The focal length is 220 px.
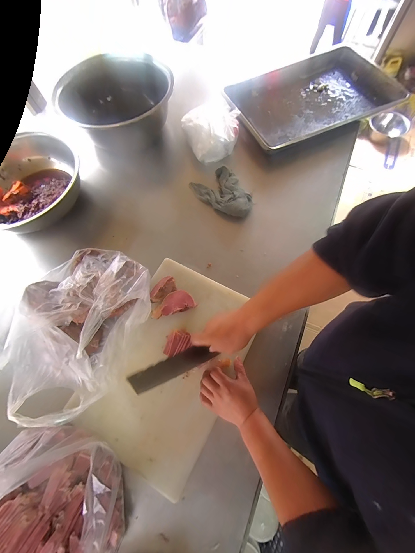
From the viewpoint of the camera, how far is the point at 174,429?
501 millimetres

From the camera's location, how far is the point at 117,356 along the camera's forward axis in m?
0.413

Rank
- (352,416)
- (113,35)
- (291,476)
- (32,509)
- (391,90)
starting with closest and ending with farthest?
1. (352,416)
2. (291,476)
3. (32,509)
4. (391,90)
5. (113,35)

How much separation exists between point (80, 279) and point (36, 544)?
45.4 centimetres

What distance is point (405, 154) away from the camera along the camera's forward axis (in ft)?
5.926

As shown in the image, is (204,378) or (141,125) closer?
(204,378)

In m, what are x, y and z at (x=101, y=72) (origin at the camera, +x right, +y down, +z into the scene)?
(-0.390, -0.747, 0.815)

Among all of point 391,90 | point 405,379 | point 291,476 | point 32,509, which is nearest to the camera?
point 405,379

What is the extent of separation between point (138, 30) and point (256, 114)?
43.82 inches

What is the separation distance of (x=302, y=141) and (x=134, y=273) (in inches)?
27.76

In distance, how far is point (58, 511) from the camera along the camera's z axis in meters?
0.393

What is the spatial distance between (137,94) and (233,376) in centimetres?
105.7

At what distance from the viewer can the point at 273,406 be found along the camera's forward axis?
49.6cm

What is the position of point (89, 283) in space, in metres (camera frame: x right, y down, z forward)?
(-0.256, 0.015, 0.484)

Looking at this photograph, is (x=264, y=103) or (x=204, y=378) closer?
(x=204, y=378)

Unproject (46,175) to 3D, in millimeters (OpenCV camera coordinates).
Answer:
(-583, -368, 807)

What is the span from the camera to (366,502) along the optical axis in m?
0.210

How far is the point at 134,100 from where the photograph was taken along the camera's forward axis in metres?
0.875

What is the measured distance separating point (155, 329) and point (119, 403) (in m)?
0.178

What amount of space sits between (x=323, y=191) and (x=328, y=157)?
14.1 centimetres

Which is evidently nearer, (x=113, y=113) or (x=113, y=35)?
(x=113, y=113)

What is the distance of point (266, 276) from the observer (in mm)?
610

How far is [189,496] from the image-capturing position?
45.3 centimetres
